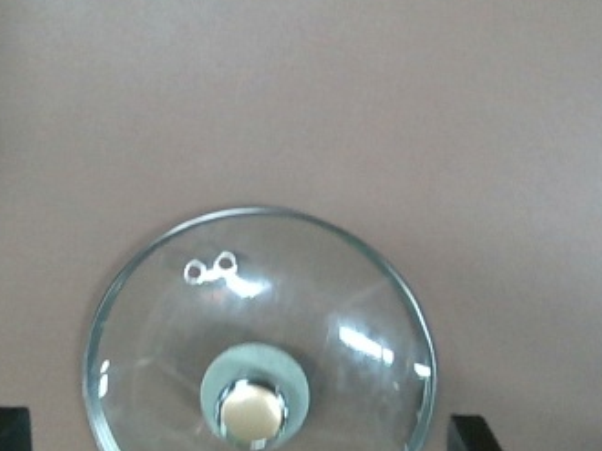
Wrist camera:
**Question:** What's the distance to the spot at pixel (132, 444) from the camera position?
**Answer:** 50.5 centimetres.

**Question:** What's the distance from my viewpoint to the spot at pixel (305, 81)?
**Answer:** 46.6 centimetres.

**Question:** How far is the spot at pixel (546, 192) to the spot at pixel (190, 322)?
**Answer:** 25.8 centimetres.

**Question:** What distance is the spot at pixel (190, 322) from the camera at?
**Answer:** 49.1 centimetres.

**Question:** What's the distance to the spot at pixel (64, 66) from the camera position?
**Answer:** 46.3 centimetres.

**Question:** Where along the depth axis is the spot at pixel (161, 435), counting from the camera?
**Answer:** 50.4 centimetres.

